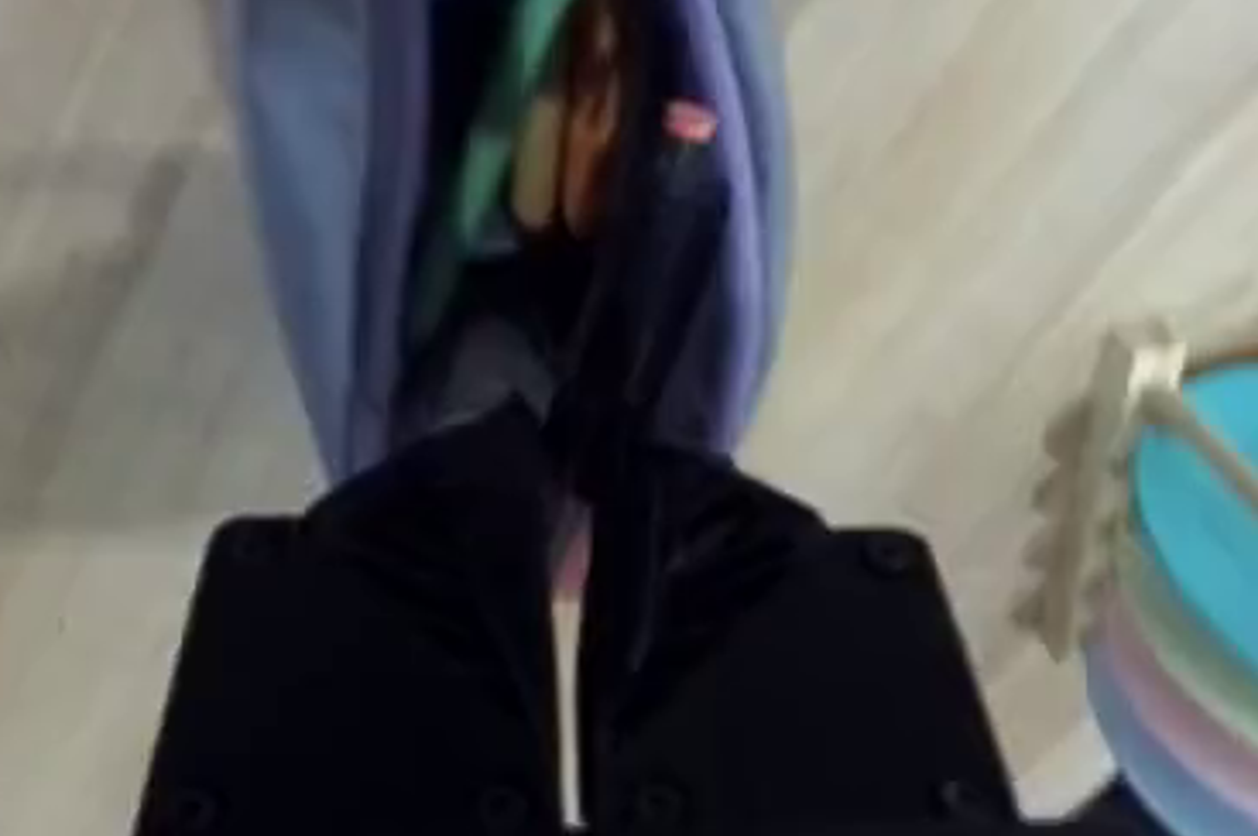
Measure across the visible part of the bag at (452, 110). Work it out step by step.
Real size: about 8.8 cm
Edges: (240, 124), (784, 90)
Size in pixels = sqrt((784 - 240)^2 + (124 - 90)^2) = 545 px
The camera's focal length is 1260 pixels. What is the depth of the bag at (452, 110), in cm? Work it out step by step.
Distance = focal length * real size / size in pixels = 1260 * 8.8 / 545 = 20.3 cm
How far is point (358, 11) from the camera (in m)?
0.197
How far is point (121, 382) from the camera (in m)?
0.305
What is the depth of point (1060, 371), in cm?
36.4
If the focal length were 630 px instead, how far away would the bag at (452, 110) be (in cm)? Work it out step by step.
Distance = focal length * real size / size in pixels = 630 * 8.8 / 545 = 10.2 cm
